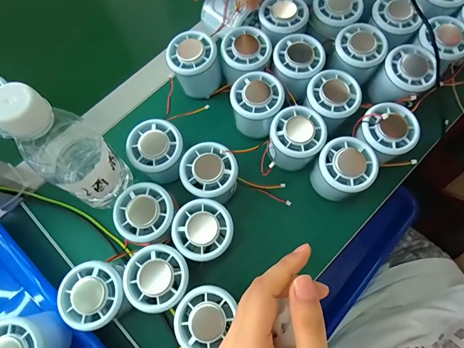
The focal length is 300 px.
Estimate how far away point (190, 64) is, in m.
0.339
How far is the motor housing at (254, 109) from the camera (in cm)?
34.6
